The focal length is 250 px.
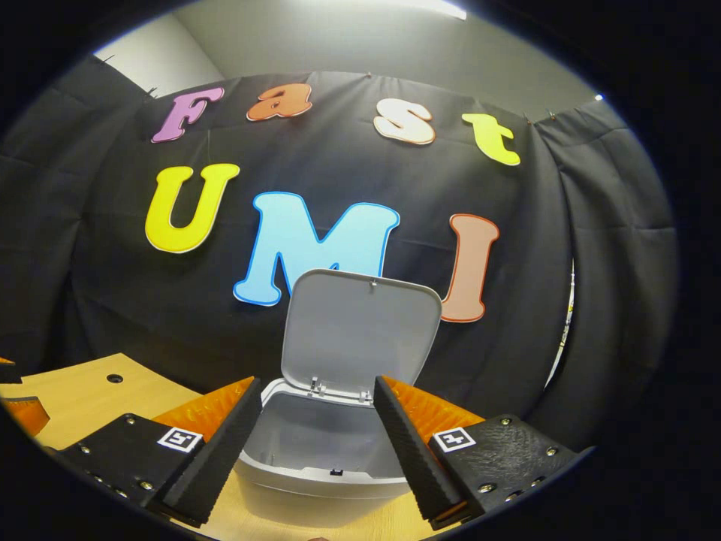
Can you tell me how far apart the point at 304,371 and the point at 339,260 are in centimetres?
29.1

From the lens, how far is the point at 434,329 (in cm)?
27.6

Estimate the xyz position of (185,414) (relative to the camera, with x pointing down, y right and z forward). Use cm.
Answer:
(7.6, -7.6, 6.9)

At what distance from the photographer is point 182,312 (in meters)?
0.494

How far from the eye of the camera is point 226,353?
1.636ft

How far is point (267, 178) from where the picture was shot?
1.731ft

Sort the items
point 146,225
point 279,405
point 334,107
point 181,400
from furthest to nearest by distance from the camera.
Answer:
point 334,107
point 146,225
point 181,400
point 279,405

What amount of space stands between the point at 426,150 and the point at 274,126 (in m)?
0.436

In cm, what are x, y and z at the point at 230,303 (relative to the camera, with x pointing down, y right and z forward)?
(8.8, -30.3, 50.3)

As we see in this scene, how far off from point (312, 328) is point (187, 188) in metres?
0.595

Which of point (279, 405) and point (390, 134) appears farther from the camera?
point (390, 134)

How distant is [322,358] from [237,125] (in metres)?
0.756

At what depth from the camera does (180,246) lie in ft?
1.610

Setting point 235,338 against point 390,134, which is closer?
point 235,338

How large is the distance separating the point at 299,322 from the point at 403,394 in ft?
0.570

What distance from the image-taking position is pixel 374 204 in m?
0.535

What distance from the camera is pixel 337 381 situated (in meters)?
0.277

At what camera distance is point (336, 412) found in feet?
0.926

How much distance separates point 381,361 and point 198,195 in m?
0.625

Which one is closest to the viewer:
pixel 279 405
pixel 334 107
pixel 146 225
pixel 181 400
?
pixel 279 405

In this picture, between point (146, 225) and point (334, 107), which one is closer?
point (146, 225)

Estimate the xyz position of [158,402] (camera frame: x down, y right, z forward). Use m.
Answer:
(0.376, -0.480, 0.345)

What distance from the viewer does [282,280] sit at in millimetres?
503
